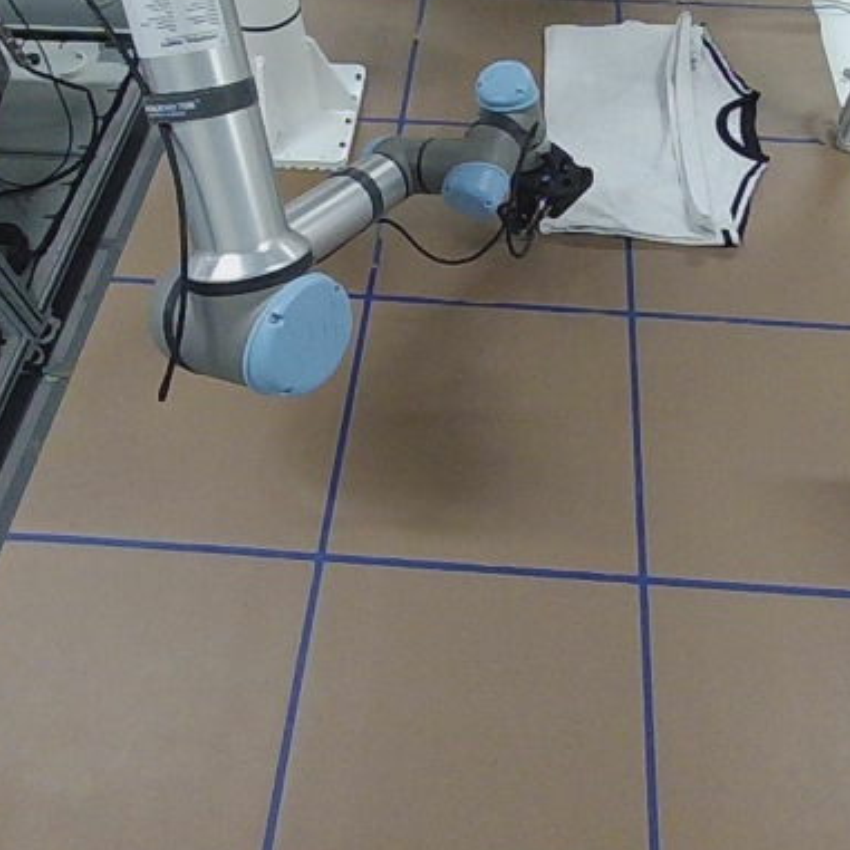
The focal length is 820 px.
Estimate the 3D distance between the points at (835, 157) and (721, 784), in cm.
102.1
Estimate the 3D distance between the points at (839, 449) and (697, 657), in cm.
35.7
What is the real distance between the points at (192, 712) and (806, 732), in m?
0.683
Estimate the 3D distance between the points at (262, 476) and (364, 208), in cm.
37.8
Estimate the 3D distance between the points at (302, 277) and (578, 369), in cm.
55.5
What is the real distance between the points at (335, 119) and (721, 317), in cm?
74.5
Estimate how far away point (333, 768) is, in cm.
89.2
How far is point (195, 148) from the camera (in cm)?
67.2
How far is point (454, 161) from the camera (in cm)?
103.6
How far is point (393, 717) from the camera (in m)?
0.920
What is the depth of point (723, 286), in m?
1.275
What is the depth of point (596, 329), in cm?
122.3
